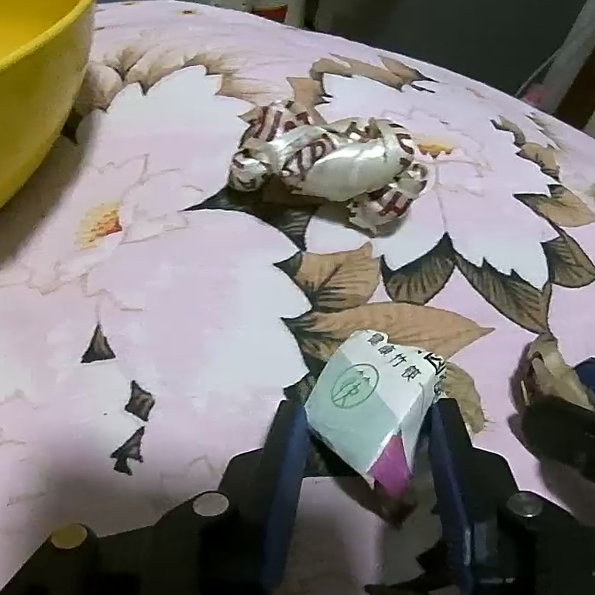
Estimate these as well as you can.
If a printed copy of the photo were rotated by 180 degrees once, where would the pink floral cloth at (82, 360) be, left or right?
right
Is the part of the yellow bowl at (1, 39) lost if only the left half of the frame is kept?
no
